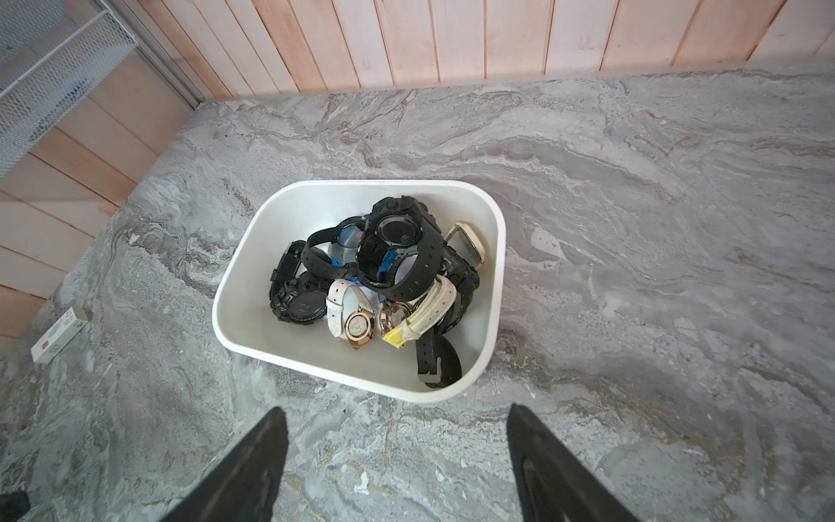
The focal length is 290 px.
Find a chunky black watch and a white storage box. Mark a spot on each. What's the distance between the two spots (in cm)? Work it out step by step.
Chunky black watch: at (401, 229), depth ~ 24.3 cm
White storage box: at (308, 205), depth ~ 32.4 cm
Difference across the image ~ 10.7 cm
Depth difference = 32.4 - 24.3 = 8.1 cm
Straight-line distance = sqrt(difference across the image**2 + depth difference**2) = sqrt(10.7**2 + 8.1**2) = 13.4 cm
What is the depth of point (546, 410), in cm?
21.6
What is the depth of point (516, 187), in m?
0.308
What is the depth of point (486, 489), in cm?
20.7
